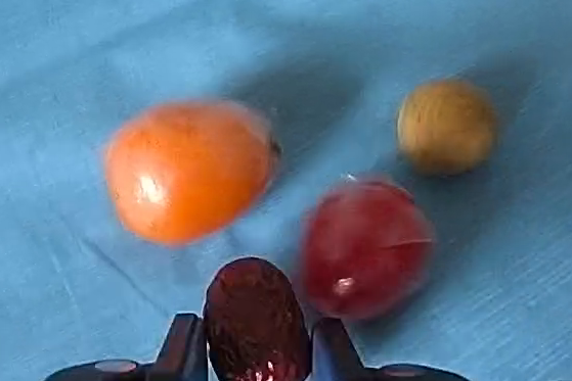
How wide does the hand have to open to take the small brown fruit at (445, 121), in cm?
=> About 2.6 centimetres
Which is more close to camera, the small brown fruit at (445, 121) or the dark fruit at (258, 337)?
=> The dark fruit
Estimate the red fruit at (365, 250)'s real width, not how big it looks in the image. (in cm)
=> About 3.0 centimetres
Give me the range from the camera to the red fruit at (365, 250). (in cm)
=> About 16.7 centimetres
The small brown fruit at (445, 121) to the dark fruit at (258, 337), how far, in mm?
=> About 79 millimetres
